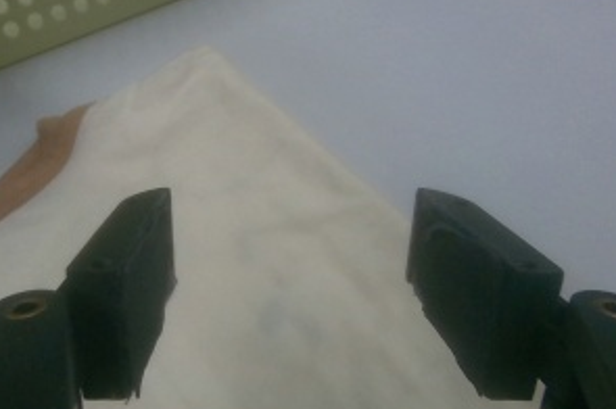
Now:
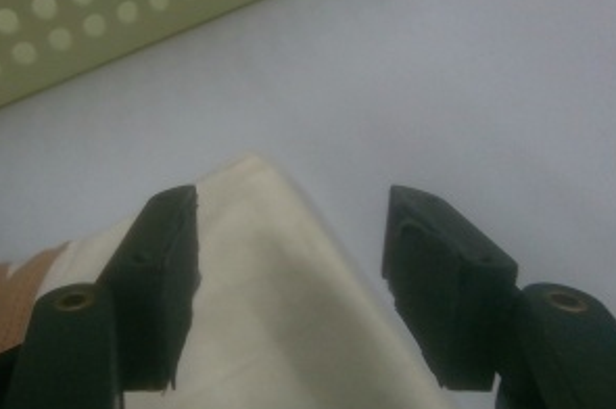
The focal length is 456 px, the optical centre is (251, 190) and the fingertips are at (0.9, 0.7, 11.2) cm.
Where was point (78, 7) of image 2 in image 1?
out of view
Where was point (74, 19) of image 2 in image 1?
out of view
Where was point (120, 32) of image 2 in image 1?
[118, 3]
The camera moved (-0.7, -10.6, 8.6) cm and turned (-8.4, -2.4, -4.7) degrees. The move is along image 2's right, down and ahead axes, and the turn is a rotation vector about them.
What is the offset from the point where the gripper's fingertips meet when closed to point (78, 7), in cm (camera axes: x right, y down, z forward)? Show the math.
Same point in image 1: out of view, so can't triangulate
Depth by eye ≈ 17.8 cm
Right of the camera = (x - centre x) × depth / focal length = (78 - 251) × 17.8 / 456 = -6.8 cm
Down from the camera = (y - centre y) × depth / focal length = (7 - 190) × 17.8 / 456 = -7.1 cm
From the fingertips = (right, down, depth) - fingertips = (-6.8, -7.1, 17.8) - (0.9, 0.7, 11.2) = (-7.7, -7.8, 6.6) cm
Would closing now pinch that exact spot? no
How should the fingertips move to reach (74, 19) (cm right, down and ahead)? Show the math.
Same point in image 1: out of view, so can't triangulate
Depth by eye ≈ 18.1 cm
Right of the camera = (x - centre x) × depth / focal length = (74 - 251) × 18.1 / 456 = -7.0 cm
Down from the camera = (y - centre y) × depth / focal length = (19 - 190) × 18.1 / 456 = -6.8 cm
From the fingertips = (right, down, depth) - fingertips = (-7.0, -6.8, 18.1) - (0.9, 0.7, 11.2) = (-7.9, -7.5, 6.9) cm
Would closing now pinch that exact spot? no
